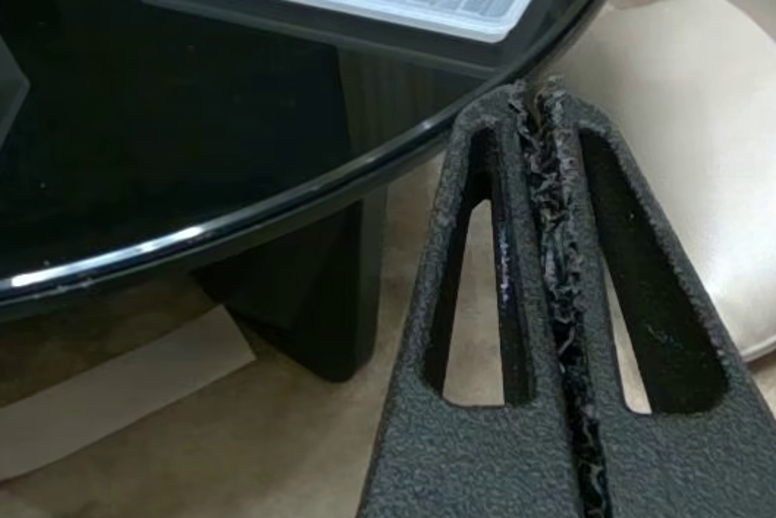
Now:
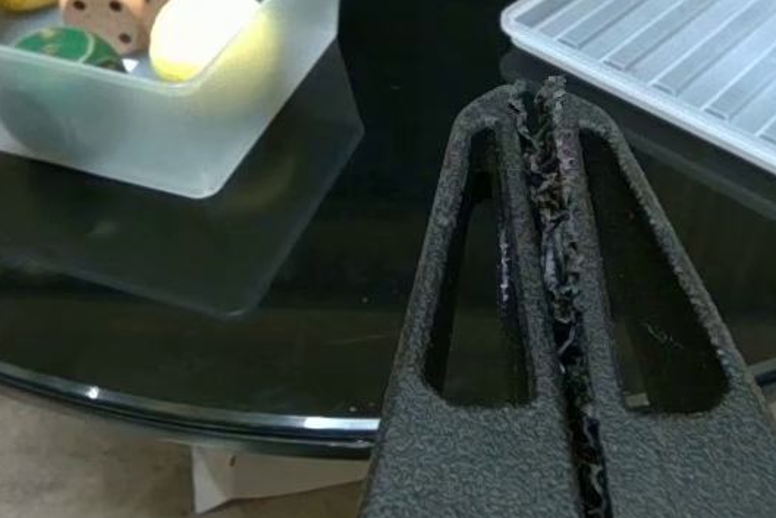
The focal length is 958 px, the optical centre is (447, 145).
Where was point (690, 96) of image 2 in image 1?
out of view
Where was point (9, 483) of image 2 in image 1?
out of view
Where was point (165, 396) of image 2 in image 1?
out of view
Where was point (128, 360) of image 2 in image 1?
out of view
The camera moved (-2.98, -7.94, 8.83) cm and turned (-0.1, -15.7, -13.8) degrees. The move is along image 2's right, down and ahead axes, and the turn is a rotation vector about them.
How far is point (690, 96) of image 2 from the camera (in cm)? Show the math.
Same point in image 1: out of view, so can't triangulate
Depth ≈ 51.6 cm
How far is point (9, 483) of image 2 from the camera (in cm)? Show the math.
Same point in image 1: out of view, so can't triangulate
Depth ≈ 79.8 cm
